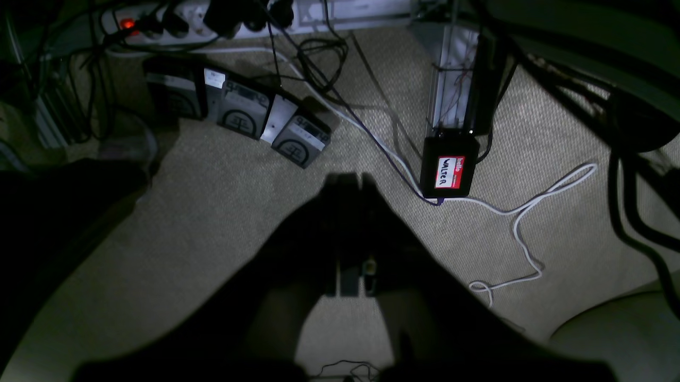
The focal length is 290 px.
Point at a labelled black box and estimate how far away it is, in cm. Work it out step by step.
Location: (449, 166)
Endpoints: (449, 136), (449, 197)
Apparent size = 197 - 136 = 61 px
Actual size ≈ 12.9 cm
Distance from the camera = focal length * actual size / apparent size = 290 * 12.9 / 61 = 61.3 cm
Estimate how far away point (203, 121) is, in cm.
62.8
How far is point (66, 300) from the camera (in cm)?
105.2
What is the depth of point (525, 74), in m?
0.573
